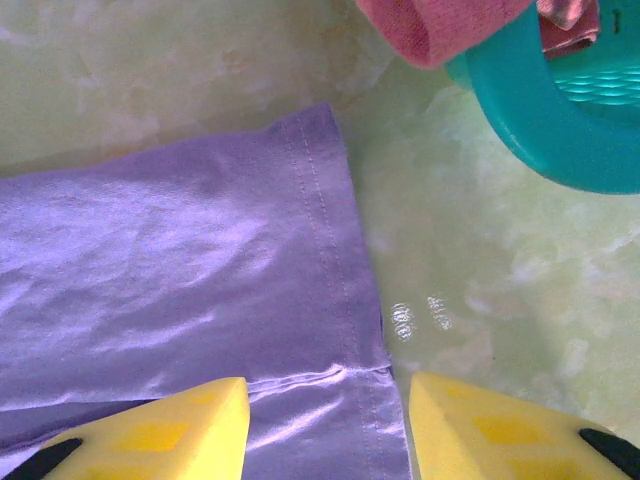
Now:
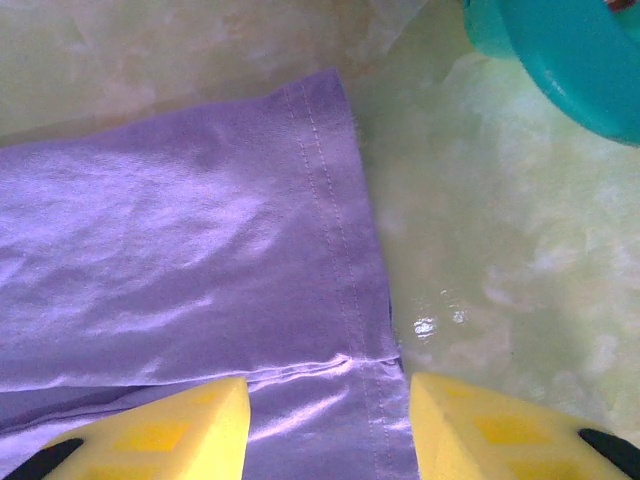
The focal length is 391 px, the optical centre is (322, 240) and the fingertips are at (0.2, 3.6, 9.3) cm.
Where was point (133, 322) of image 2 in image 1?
[138, 339]
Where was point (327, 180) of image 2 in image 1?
[322, 204]
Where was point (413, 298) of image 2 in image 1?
[402, 310]
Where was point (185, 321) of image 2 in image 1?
[188, 337]
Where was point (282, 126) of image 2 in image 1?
[280, 156]
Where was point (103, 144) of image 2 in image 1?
[112, 173]
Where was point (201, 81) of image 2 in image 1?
[202, 113]
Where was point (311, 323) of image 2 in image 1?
[308, 336]
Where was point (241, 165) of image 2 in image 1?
[242, 192]
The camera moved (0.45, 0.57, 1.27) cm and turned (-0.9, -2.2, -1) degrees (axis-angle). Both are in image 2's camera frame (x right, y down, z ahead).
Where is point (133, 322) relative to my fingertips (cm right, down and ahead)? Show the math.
Same point in image 1: (138, 339)
Lens distortion: small
Without the rotation = (138, 339) rotated by (0.9, 2.2, 1) degrees = (155, 328)
Disparity in x = 155 − 133 = 22 px
Pixels from centre = 155 − 322 = -167 px
Depth = (focal length × move right − pixels from centre × move ahead) / disparity = (391 × 0.45 − (-167) × 1.27) / 22 = (175.95 − (-212.09)) / 22 = 388.04 / 22 = 17.6 cm
Right of the camera = (x − centre x) × depth / focal length = (133 − 322) × 17.6 / 391 = -8.5 cm
Down from the camera = (y − centre y) × depth / focal length = (322 − 240) × 17.6 / 391 = 3.7 cm
Offset = (right, down, depth) − fingertips = (-8.5, 3.7, 17.6) − (0.2, 3.6, 9.3) = (-8.7, 0.1, 8.3) cm
If I closed now, would that point be between the fingertips? no
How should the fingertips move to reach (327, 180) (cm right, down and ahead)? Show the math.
Same point in image 1: (322, 204)
Lens distortion: small
Without the rotation = (322, 204) rotated by (0.9, 2.2, 1) degrees = (338, 198)
Disparity in y = 198 − 180 = 18 px
Pixels from centre = 198 − 240 = -42 px
Depth = (focal length × move down − pixels from centre × move ahead) / disparity = (391 × 0.57 − (-42) × 1.27) / 18 = (222.87 − (-53.34)) / 18 = 276.21 / 18 = 15.3 cm
Right of the camera = (x − centre x) × depth / focal length = (327 − 322) × 15.3 / 391 = 0.2 cm
Down from the camera = (y − centre y) × depth / focal length = (180 − 240) × 15.3 / 391 = -2.3 cm
Offset = (right, down, depth) − fingertips = (0.2, -2.3, 15.3) − (0.2, 3.6, 9.3) = (0.0, -5.9, 6.0) cm
If I closed now, would that point be between the fingertips? no
